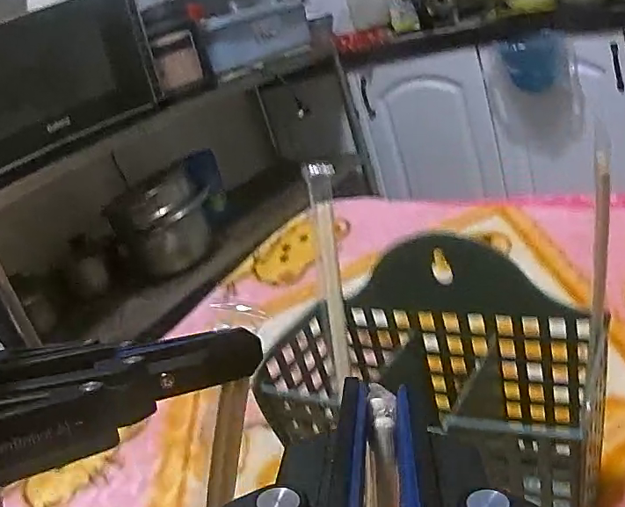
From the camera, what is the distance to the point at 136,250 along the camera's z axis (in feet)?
3.874

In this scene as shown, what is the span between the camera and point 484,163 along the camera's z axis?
1.520 metres

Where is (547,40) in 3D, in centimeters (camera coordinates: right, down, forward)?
(57.0, -53.7, 117.8)

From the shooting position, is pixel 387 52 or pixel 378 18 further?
pixel 378 18

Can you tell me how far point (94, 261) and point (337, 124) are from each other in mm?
894

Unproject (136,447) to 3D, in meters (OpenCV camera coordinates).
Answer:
(-0.164, 0.174, 0.451)

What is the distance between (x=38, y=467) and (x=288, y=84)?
171.4cm

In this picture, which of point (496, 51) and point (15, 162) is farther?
point (496, 51)

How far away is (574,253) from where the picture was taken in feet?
1.655

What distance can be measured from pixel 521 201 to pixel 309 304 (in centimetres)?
30.5

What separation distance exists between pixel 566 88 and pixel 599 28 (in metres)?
0.192

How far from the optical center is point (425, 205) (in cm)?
74.2

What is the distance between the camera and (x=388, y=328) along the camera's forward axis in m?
0.312

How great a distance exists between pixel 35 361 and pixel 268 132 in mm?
1756

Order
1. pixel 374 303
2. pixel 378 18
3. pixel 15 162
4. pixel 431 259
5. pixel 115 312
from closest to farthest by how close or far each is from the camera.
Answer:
pixel 431 259
pixel 374 303
pixel 15 162
pixel 115 312
pixel 378 18

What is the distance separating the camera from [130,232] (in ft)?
3.799

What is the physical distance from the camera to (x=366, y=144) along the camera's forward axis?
170.3 cm

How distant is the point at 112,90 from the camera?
95.2 centimetres

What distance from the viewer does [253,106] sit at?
1833 mm

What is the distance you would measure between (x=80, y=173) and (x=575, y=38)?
134.2 centimetres

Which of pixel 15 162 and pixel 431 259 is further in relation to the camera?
pixel 15 162

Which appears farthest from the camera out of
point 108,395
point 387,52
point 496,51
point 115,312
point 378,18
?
point 378,18

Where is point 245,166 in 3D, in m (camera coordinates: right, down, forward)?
(-0.230, -0.295, 1.820)
